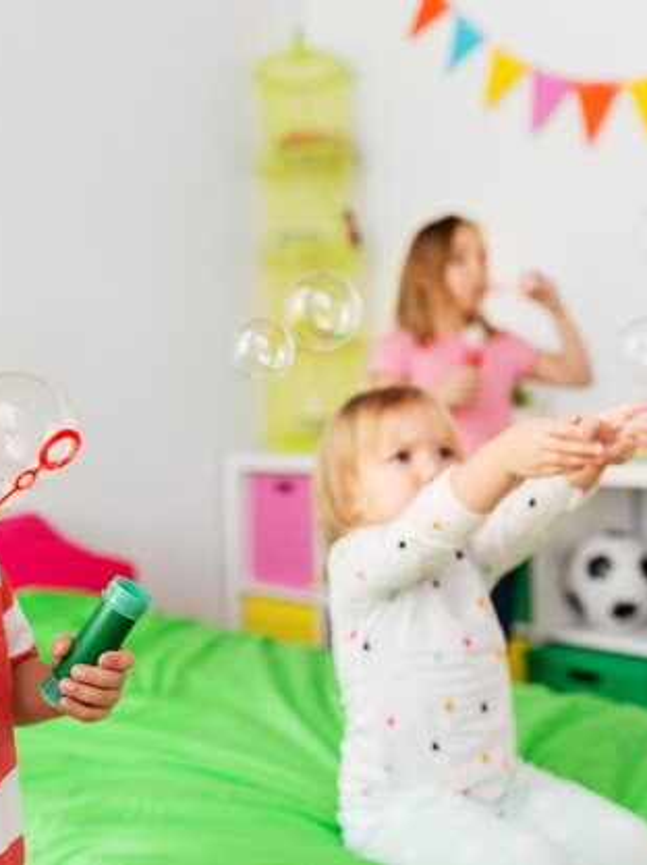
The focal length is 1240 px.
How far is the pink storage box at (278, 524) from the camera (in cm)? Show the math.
Edge pixels: (282, 472), (285, 588)
Physical size: about 33.2 cm
Apparent size = sqrt((285 - 282)^2 + (588 - 472)^2) = 116 px
Depth = focal length * physical size / apparent size = 1240 * 33.2 / 116 = 354.9 cm
